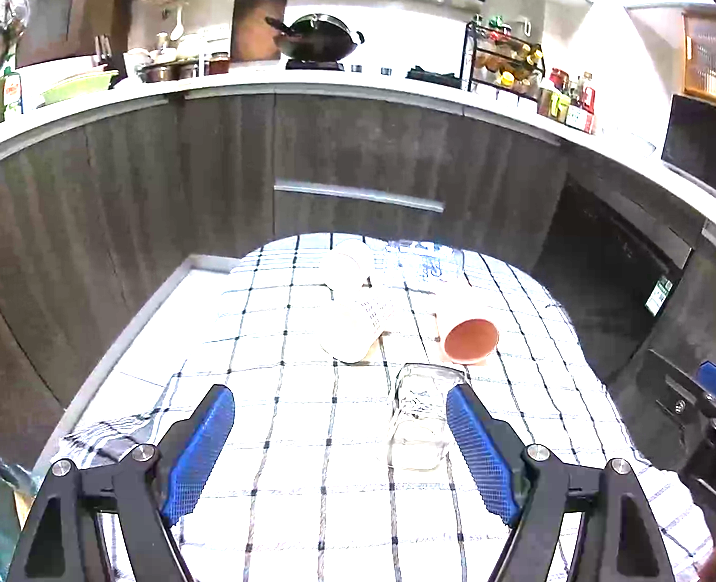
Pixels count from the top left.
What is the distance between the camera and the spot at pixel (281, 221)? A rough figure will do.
Close to 1137 mm.
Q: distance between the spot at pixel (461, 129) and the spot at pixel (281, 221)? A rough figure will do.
709 mm or so.
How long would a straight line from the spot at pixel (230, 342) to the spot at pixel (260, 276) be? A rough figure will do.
Somewhere around 151 mm.
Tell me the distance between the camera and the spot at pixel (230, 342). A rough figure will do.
I'd say 367 mm.
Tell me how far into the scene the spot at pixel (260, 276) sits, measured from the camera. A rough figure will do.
The depth is 491 mm.
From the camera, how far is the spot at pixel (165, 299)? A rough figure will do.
Roughly 1118 mm.
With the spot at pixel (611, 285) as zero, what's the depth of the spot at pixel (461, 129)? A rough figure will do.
The spot at pixel (461, 129) is 247 mm farther back.
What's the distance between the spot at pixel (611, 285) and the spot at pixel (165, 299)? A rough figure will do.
1511 mm
